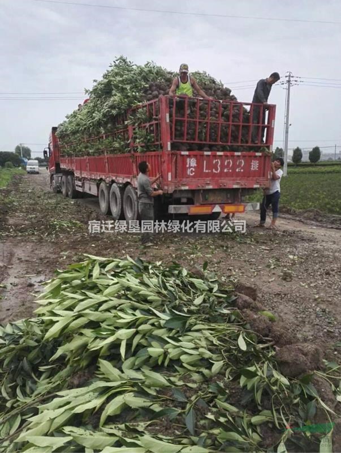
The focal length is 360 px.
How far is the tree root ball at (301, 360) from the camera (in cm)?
251.0
